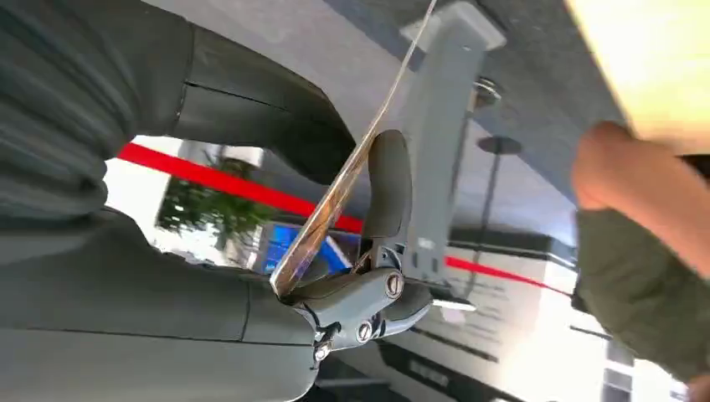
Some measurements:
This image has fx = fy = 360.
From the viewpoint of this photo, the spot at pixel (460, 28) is 131.3 centimetres away.
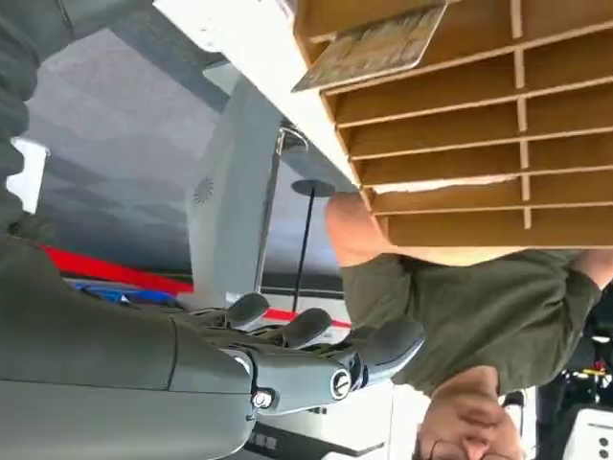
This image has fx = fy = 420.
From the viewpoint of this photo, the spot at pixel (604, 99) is 20.1 centimetres away.
